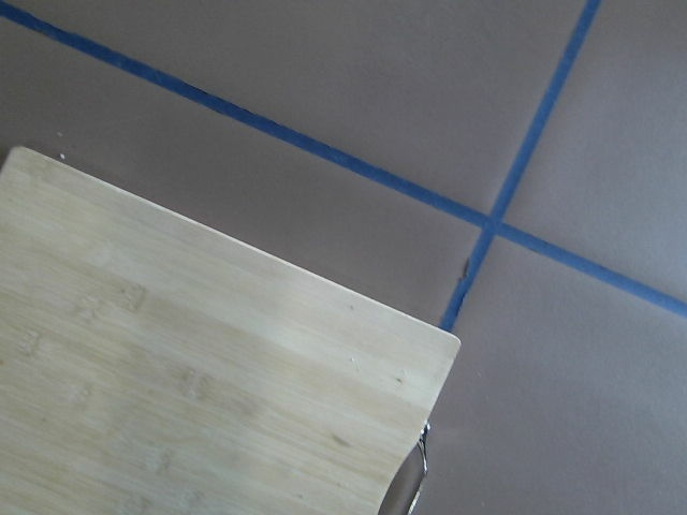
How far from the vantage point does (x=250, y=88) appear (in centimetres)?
35.7

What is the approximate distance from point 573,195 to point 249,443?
0.974 ft

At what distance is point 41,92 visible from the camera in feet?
1.149

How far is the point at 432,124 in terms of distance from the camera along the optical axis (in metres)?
0.363

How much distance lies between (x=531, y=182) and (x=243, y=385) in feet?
0.841

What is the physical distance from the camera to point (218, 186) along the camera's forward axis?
35.7 cm

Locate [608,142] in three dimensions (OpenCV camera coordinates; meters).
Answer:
(0.197, -0.085, 0.371)

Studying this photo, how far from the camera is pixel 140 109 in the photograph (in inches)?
13.93

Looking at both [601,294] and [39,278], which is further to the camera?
[601,294]

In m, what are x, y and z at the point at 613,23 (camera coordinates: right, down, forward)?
(0.202, -0.175, 0.371)

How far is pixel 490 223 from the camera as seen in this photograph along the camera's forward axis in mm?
368

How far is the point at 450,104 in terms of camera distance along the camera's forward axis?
36.4 cm

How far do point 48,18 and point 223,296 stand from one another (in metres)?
0.233

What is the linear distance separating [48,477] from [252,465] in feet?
0.459

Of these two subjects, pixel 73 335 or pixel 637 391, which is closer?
pixel 73 335

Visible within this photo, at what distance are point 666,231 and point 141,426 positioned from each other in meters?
0.409

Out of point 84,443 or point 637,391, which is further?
point 637,391

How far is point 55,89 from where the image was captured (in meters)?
0.351

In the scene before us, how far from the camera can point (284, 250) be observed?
1.178ft

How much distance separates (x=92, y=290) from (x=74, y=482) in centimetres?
13.4

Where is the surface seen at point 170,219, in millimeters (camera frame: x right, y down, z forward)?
(-122, -25, 345)
